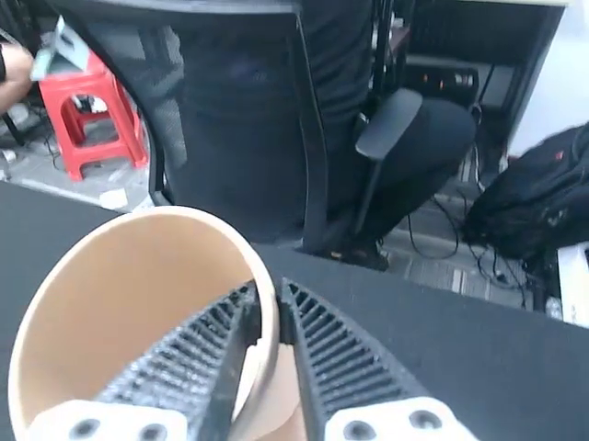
Query: Work out how much farther point 569,73 lies from the camera than point 135,305 does. (in feet) Leave out the unit.
Result: 3.6
Query: whether point 529,86 is farther from the viewer than point 348,278
Result: yes
Query: Say which is nearer to the lens: point 39,206 or point 43,179.
Result: point 39,206
Query: depth of point 65,79
(in feet) Leave out the unit.
Result: 4.4
